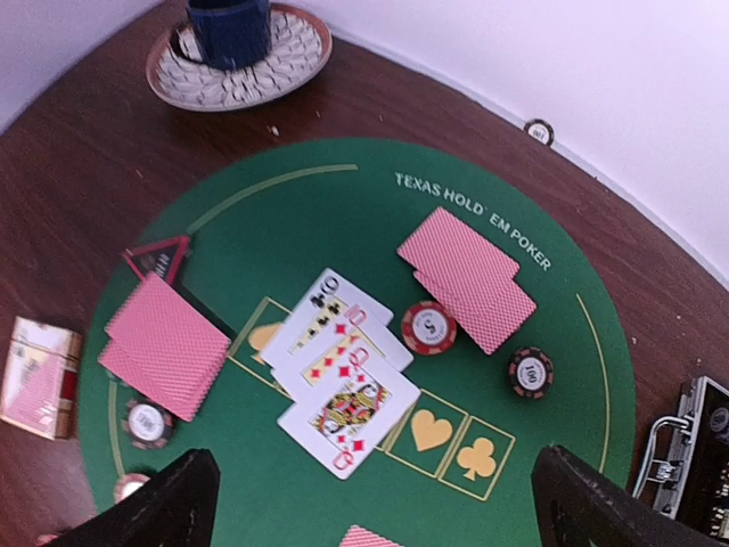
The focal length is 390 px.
If the photo were rotated 90 degrees clockwise, which would be further left: the dark blue cup or the pale card at column 345, row 416? the pale card
If the dark blue cup drifted to the left in the image and the pale card at column 345, row 416 didn't move, would the two get closer horizontally? no
To push the dark blue cup toward the gripper, which side of it should your hand go on, left or right, as seen from the camera? left
If the patterned saucer at column 194, row 86 were pushed to the left in the image, would it end up nearer the photo's centre? no
